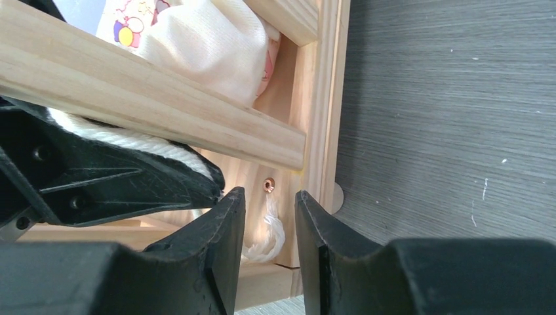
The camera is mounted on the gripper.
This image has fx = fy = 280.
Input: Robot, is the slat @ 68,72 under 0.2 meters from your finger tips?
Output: yes
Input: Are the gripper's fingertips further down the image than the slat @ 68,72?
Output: yes
